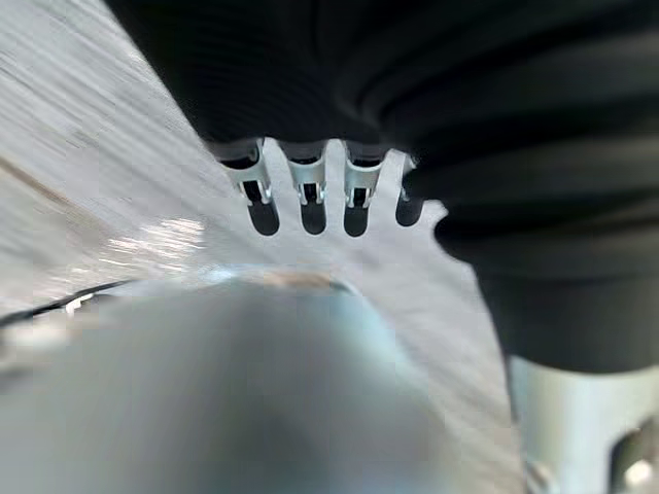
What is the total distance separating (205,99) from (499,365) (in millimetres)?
707

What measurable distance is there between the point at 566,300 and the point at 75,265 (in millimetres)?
629

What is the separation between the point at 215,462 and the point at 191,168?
0.52 meters

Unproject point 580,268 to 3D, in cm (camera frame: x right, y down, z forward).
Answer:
(4.0, 0.2, 5.2)

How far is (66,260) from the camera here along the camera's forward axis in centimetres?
49.0

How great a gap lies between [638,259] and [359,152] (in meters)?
0.10

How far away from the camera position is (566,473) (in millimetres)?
69

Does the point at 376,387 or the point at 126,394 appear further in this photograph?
the point at 376,387

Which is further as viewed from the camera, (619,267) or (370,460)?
(370,460)

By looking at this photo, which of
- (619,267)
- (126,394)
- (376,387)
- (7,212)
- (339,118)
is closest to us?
(619,267)

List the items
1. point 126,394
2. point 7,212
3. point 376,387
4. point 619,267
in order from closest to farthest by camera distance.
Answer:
point 619,267 < point 126,394 < point 376,387 < point 7,212

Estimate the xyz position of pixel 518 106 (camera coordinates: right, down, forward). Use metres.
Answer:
(0.028, -0.023, 0.048)

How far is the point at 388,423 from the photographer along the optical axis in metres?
0.15

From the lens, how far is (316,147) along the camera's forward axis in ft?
0.41

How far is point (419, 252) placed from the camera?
61.8 cm

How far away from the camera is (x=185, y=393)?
0.13m

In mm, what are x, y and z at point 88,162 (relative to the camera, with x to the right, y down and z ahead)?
(-407, -154, 508)

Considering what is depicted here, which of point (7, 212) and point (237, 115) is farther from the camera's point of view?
point (7, 212)

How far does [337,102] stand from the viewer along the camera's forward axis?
72mm

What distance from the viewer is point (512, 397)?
7.6 cm

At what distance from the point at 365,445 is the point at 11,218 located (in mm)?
637

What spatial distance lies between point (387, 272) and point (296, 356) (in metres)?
0.46

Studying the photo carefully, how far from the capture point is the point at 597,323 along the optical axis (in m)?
0.06
